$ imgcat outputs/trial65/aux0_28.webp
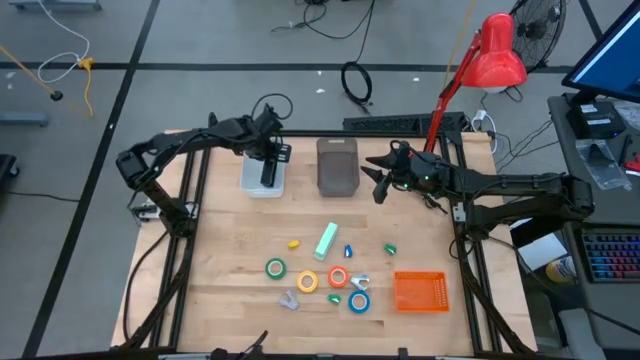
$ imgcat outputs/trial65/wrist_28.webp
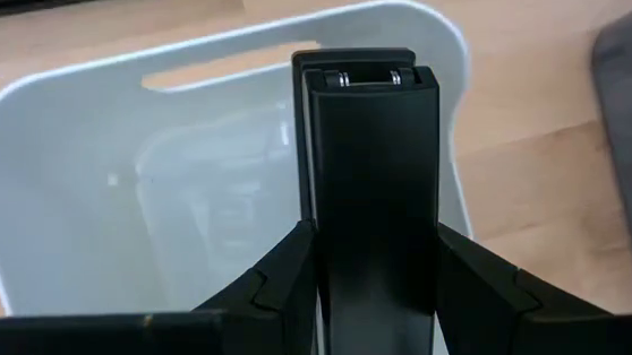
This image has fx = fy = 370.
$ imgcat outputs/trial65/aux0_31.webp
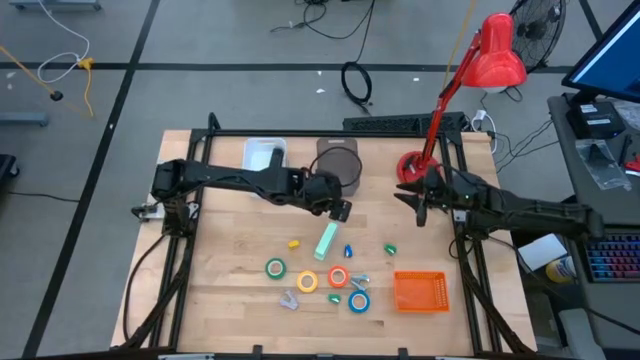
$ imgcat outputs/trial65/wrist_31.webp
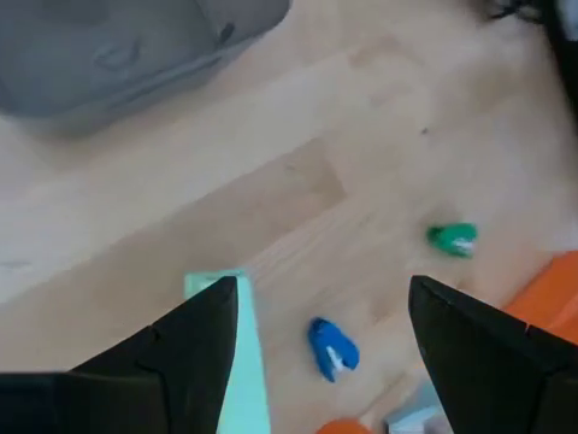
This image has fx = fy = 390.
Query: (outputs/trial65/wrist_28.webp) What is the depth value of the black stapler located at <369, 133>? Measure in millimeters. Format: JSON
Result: {"answer_mm": 80}
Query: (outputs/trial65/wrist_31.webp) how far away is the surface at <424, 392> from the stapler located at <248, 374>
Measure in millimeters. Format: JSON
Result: {"answer_mm": 170}
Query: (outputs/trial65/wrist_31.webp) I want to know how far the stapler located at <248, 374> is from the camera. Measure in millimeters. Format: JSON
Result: {"answer_mm": 195}
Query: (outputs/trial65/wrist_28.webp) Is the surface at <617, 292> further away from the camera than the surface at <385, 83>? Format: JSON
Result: {"answer": true}
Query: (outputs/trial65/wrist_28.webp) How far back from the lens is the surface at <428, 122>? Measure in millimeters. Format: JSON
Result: {"answer_mm": 80}
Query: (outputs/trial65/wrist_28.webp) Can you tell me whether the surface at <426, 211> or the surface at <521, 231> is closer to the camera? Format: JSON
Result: {"answer": "surface at <426, 211>"}
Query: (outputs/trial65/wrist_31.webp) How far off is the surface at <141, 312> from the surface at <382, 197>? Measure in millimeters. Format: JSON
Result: {"answer_mm": 180}
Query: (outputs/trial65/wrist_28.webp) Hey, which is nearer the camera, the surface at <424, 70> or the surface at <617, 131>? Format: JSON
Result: {"answer": "surface at <424, 70>"}
